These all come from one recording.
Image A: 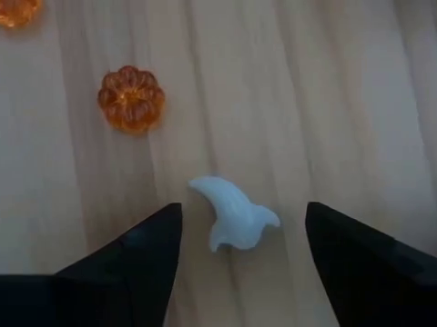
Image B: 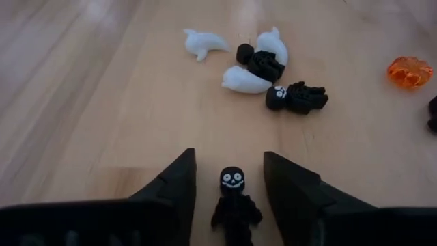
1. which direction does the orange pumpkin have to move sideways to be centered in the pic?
left
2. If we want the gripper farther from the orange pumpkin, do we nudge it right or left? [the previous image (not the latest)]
right
